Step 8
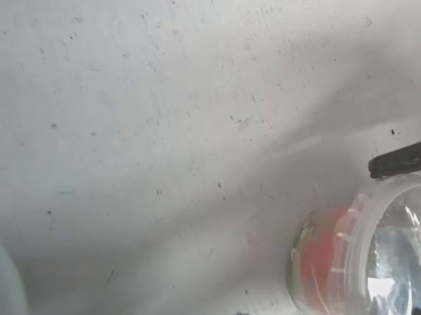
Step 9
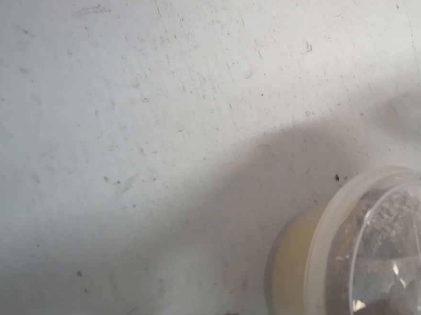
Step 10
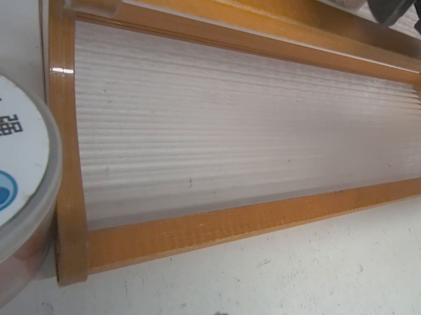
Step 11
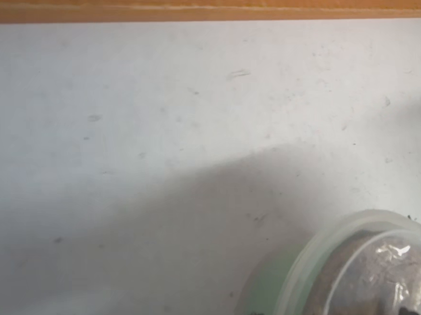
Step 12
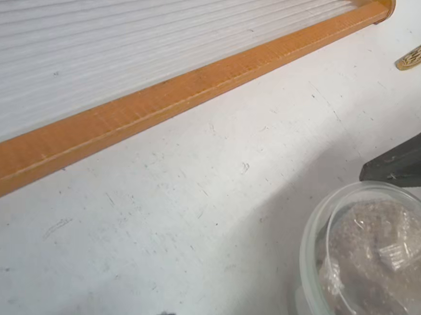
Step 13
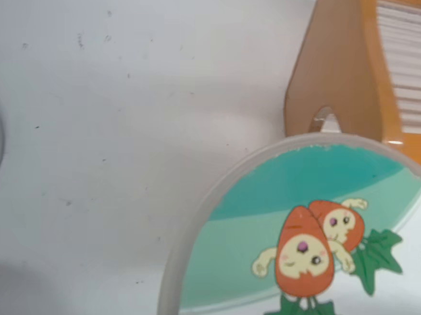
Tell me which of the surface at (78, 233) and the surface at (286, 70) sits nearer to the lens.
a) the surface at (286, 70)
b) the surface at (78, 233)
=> b) the surface at (78, 233)
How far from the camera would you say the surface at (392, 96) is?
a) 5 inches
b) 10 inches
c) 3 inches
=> a) 5 inches
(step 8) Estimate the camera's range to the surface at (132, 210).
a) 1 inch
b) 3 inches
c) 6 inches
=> c) 6 inches
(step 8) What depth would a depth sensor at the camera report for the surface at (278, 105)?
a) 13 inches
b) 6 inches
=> b) 6 inches
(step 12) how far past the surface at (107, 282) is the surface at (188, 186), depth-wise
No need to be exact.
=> 1 inch.
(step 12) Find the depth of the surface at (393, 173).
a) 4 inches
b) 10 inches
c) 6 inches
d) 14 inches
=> c) 6 inches
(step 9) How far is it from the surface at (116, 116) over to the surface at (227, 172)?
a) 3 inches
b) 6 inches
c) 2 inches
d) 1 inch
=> c) 2 inches
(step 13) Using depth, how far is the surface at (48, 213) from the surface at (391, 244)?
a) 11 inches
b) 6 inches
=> a) 11 inches
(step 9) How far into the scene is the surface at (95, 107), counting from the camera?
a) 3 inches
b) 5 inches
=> b) 5 inches
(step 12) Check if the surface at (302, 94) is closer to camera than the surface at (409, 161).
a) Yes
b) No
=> b) No
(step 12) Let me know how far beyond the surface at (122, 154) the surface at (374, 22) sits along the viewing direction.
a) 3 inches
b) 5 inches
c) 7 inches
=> b) 5 inches
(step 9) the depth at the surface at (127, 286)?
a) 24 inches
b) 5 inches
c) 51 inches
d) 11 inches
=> b) 5 inches
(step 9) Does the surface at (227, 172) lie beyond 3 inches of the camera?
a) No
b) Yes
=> b) Yes
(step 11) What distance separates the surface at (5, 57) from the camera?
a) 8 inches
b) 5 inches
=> b) 5 inches
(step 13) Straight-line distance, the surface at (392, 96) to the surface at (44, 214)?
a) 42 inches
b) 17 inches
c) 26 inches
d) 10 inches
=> d) 10 inches
